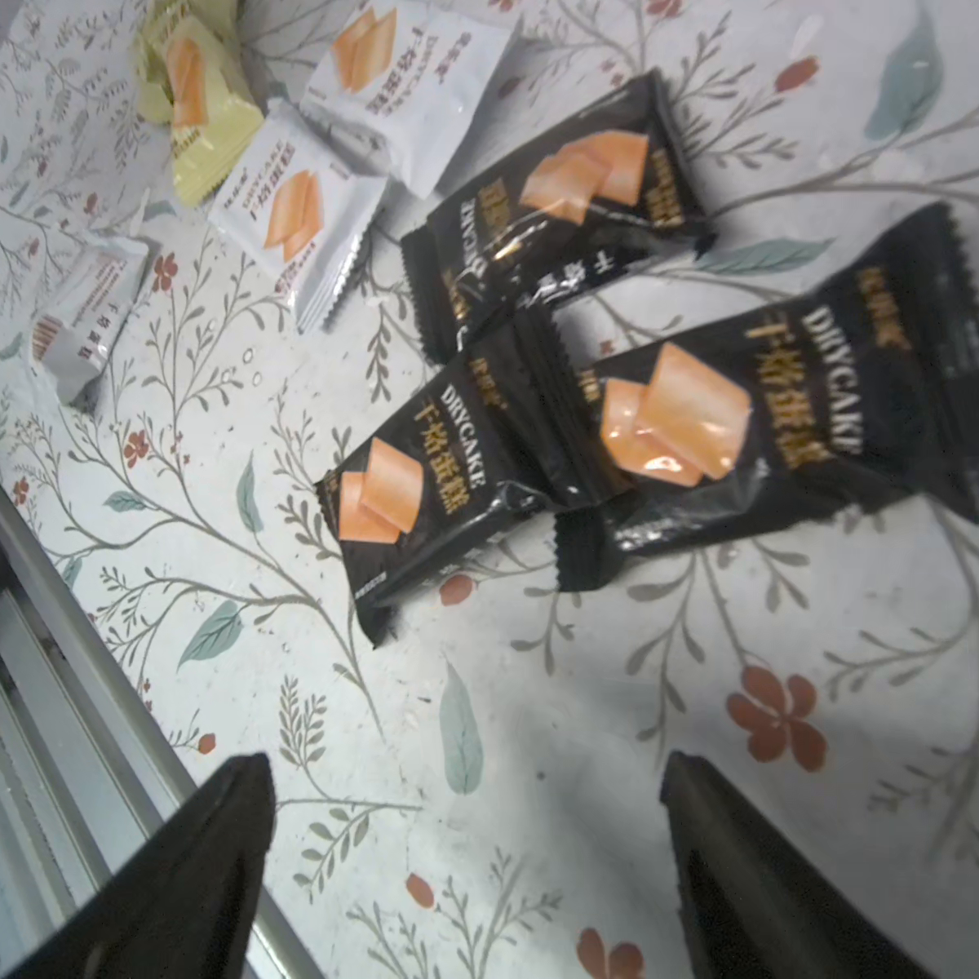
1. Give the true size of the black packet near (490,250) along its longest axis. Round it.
8 centimetres.
